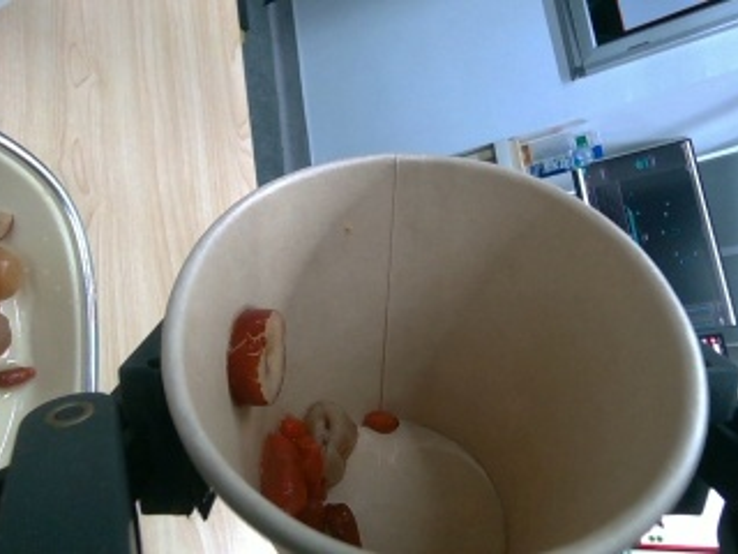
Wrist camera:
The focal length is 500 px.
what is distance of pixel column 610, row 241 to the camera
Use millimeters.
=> 85mm from the camera.
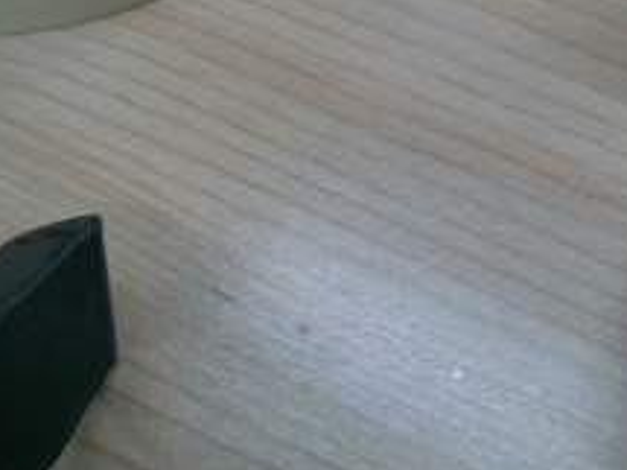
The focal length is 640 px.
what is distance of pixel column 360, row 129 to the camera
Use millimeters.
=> 115mm from the camera.
